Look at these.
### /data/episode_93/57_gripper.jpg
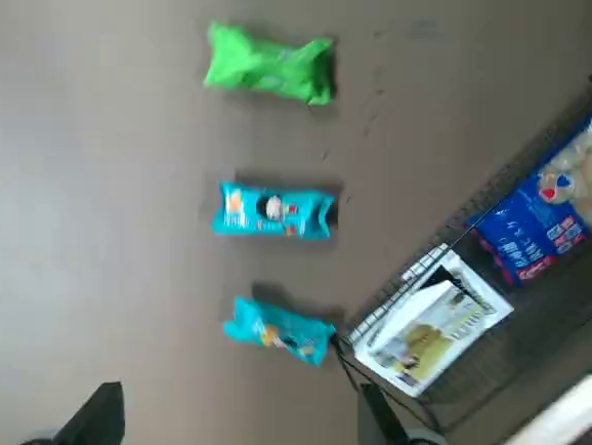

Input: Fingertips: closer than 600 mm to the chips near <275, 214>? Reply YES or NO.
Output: YES
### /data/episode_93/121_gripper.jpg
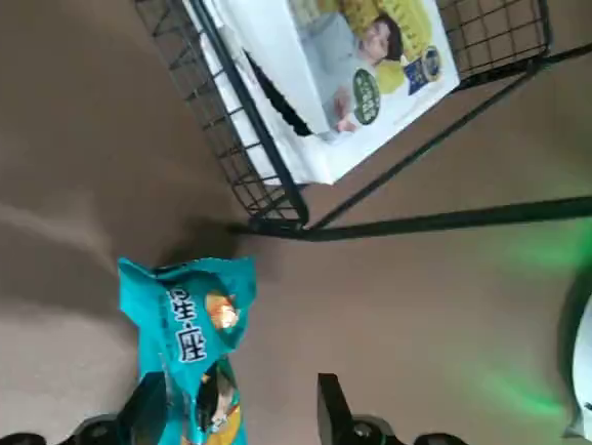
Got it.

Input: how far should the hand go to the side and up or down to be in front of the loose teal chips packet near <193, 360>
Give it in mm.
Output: left: 14, up: 23
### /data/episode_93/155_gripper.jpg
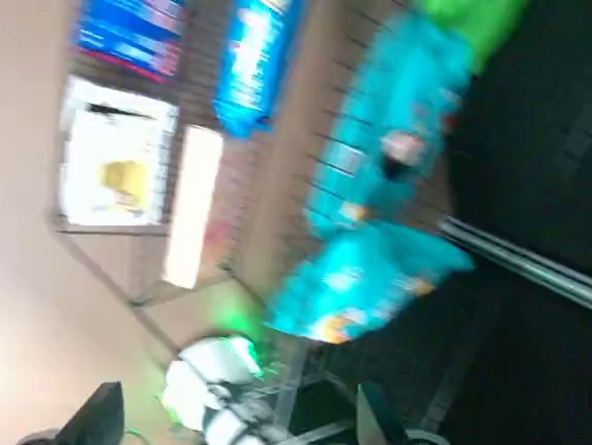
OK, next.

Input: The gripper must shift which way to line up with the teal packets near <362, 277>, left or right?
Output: right
